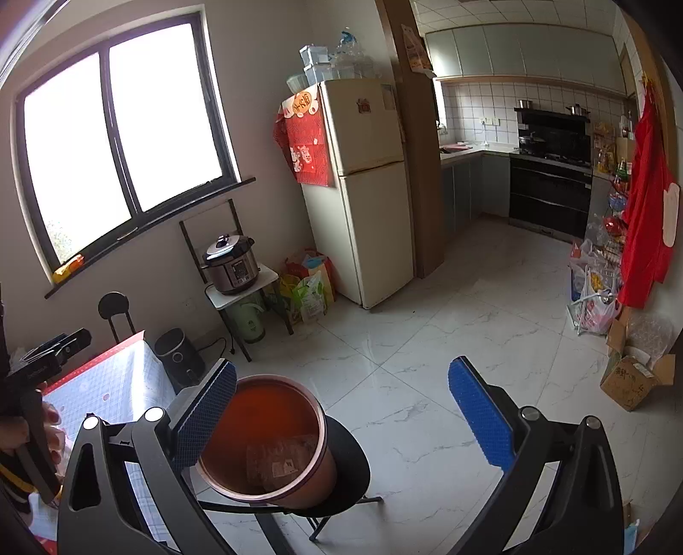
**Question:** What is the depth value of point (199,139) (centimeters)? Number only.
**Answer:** 136.5

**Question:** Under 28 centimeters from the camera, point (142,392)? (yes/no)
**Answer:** No

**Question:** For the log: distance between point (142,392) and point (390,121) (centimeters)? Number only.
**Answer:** 160.2

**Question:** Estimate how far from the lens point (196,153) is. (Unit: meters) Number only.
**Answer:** 1.383

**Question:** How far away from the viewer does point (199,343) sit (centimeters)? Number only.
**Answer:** 163.6

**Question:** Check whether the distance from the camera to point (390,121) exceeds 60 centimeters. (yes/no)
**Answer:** Yes

